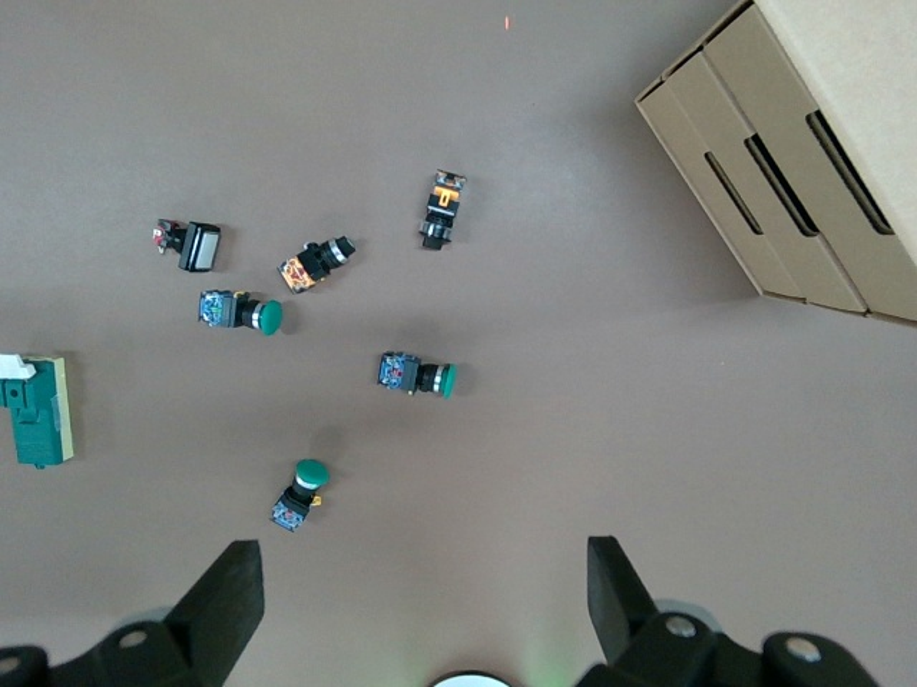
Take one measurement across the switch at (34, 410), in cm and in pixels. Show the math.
Physical size ≈ 12.7 cm
Edges: (29, 357), (41, 468)
Size in the image = √((41 - 29)² + (468 - 357)²) = 112 px
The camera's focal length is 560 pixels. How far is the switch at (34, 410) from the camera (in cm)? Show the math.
Depth = focal length · physical size / size in the image = 560 · 12.7 / 112 = 63.5 cm
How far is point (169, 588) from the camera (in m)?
0.68
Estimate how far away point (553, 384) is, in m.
0.61
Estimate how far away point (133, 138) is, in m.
0.57
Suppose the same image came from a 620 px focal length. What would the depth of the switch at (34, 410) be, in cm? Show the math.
Depth = focal length · physical size / size in the image = 620 · 12.7 / 112 = 70.3 cm
